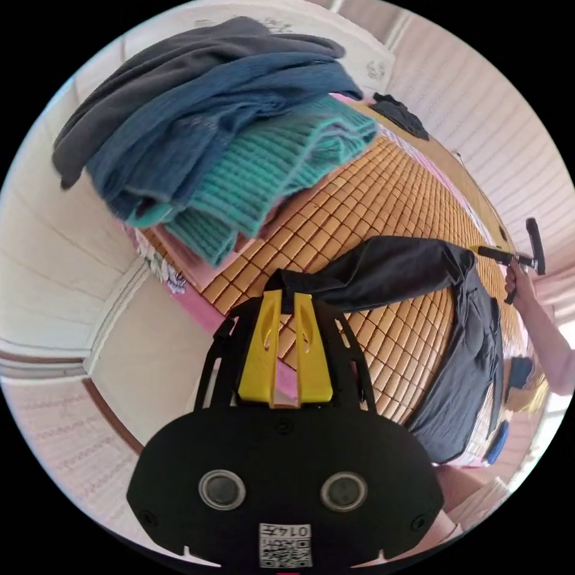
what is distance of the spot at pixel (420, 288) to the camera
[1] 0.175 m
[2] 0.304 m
[2]
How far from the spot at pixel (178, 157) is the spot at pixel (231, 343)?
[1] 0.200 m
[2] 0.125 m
[2]
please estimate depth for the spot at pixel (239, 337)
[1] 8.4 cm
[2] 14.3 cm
[1]
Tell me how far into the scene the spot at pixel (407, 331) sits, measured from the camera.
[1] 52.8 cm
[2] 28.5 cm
[2]
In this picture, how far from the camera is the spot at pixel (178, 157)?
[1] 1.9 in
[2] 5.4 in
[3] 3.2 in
[3]
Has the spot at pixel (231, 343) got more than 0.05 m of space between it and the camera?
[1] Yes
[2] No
[1]
